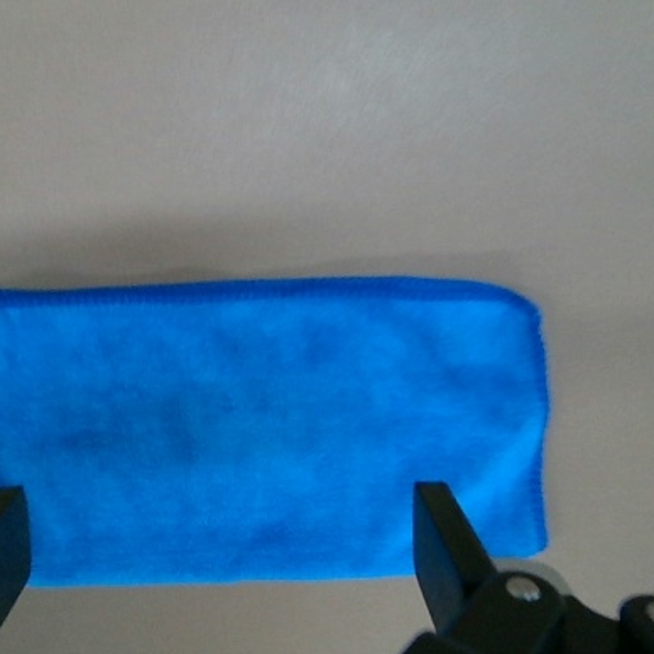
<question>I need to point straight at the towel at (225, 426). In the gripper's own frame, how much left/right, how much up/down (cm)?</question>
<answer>0.6 centimeters left, 3.5 centimeters down.</answer>
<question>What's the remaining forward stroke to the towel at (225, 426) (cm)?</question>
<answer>13.8 centimeters.</answer>
